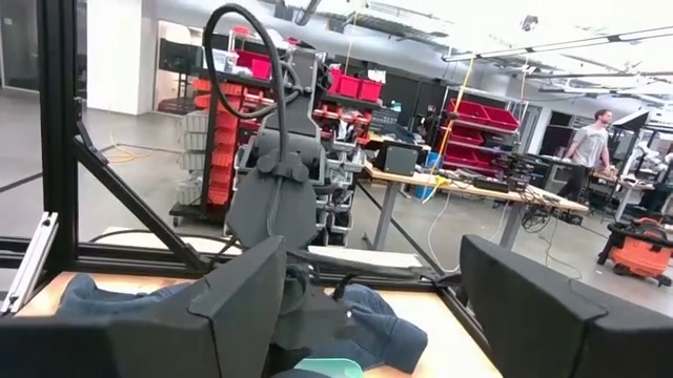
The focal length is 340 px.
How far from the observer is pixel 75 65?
507 millimetres

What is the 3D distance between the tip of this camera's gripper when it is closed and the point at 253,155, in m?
0.233

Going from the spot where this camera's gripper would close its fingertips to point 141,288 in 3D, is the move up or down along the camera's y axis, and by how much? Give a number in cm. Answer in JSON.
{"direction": "down", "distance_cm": 14.7}

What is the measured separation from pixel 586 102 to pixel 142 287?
625.0cm

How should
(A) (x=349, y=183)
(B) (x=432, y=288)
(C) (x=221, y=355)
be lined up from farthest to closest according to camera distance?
(A) (x=349, y=183) > (B) (x=432, y=288) > (C) (x=221, y=355)

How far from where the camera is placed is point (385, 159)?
2.356 m

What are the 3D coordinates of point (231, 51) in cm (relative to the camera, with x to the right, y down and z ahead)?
(-81.7, -107.4, 260.3)

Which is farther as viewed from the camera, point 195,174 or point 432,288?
point 195,174

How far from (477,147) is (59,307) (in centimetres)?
521.6

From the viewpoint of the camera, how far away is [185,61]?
15.938ft

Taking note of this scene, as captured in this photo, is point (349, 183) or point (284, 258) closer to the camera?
point (284, 258)

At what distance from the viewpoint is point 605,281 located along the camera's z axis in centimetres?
310.3

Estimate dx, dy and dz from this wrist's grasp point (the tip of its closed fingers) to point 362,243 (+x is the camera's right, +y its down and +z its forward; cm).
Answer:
(20.5, 44.3, 291.2)

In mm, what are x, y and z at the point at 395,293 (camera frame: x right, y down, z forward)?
(124, 218, 724)

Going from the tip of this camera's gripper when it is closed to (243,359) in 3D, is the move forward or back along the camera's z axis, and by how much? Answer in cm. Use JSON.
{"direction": "back", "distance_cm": 3.6}

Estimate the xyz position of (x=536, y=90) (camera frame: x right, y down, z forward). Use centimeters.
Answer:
(302.6, -153.0, 512.5)

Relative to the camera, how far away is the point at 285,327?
0.255 meters

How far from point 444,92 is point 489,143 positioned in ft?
3.437

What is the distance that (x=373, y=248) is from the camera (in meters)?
2.876

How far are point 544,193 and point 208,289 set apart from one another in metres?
3.202

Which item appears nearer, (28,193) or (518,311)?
(518,311)

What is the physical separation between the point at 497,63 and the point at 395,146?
379.6 cm

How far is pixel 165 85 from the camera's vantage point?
496.6cm

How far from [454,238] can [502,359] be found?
3.648 meters

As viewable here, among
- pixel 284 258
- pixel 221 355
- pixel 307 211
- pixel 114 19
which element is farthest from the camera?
pixel 114 19

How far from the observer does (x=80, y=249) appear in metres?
0.624

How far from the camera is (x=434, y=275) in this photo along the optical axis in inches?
30.79
